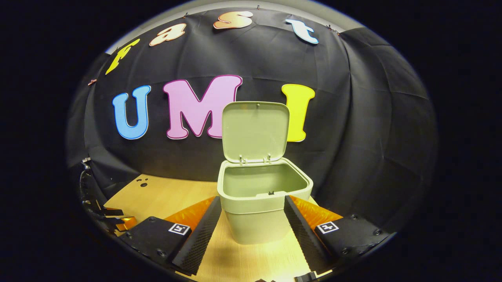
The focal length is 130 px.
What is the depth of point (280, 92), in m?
0.482
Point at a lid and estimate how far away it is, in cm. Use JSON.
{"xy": [255, 120], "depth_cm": 34.1}
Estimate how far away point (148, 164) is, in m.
0.590
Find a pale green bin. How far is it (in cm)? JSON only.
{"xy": [259, 173], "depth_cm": 42.0}
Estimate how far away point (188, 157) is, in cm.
58.5
